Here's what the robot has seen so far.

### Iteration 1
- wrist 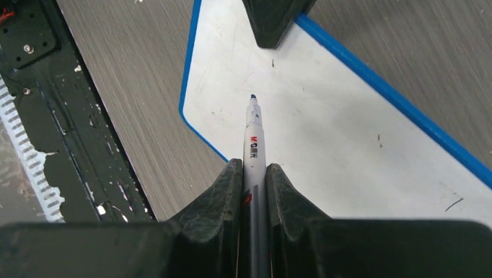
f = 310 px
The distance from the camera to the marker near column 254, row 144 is 14.2 cm.

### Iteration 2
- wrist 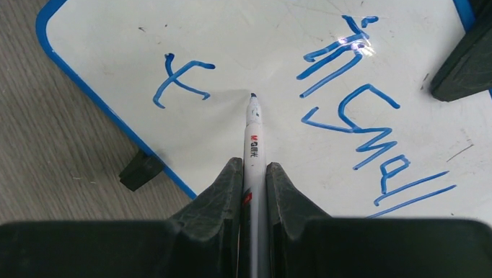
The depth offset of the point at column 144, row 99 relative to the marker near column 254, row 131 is 5.3 cm.

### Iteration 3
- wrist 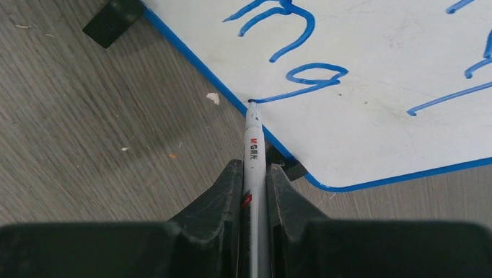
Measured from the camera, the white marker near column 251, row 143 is 14.8 cm away.
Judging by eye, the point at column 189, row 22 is 15.3 cm from the camera.
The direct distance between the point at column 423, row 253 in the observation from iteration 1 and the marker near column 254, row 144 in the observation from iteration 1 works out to 11.1 cm.
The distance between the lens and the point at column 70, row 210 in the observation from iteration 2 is 22.0 cm.
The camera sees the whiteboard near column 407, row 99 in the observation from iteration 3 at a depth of 15.7 cm.
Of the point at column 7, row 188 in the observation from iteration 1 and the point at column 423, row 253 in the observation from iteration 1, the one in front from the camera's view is the point at column 423, row 253 in the observation from iteration 1.
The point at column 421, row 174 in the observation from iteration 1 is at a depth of 18.1 cm.
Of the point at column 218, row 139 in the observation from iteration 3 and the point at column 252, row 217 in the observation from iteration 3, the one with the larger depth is the point at column 218, row 139 in the observation from iteration 3.
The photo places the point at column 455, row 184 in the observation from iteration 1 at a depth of 17.0 cm.
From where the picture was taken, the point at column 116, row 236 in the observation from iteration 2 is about 3.5 cm away.
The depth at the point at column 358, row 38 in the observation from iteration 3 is 13.9 cm.
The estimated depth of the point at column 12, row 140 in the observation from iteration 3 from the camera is 16.2 cm.
